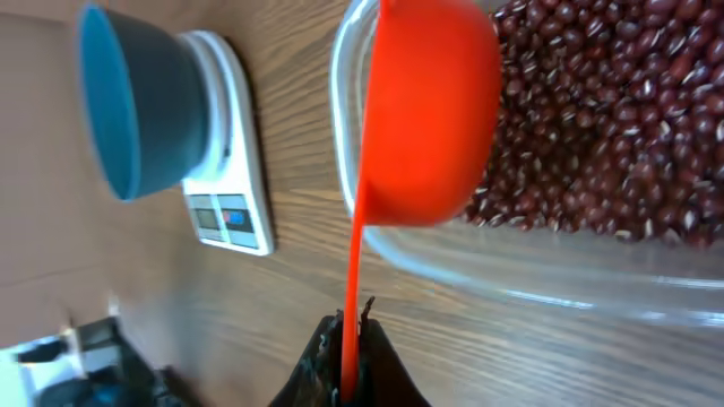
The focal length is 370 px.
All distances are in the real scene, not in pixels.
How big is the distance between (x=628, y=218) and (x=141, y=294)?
86.2cm

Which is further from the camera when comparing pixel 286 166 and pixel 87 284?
pixel 87 284

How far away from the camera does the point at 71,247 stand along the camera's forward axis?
3.114ft

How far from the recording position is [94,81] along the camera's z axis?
1.193ft

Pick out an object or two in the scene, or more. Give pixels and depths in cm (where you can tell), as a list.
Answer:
- clear tub [543, 287]
- bowl [143, 102]: 26.5 cm
- beans [598, 113]: 13.4 cm

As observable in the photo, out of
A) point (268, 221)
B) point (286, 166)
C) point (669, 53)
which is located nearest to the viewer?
point (669, 53)

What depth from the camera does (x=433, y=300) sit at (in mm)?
231

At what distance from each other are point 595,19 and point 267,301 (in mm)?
355

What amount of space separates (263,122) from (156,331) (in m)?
0.608

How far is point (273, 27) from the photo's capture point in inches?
11.83

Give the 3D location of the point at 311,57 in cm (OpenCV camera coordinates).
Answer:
(-3.5, -10.8, 27.3)

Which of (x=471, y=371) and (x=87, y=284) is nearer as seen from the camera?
(x=471, y=371)

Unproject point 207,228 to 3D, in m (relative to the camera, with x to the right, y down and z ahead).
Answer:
(-0.173, 0.031, 0.419)

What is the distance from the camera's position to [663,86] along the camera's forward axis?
0.391ft

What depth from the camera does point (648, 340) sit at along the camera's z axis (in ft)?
0.506

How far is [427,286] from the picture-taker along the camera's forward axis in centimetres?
23.4

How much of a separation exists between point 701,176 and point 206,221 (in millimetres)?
413

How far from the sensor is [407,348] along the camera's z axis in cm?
25.4
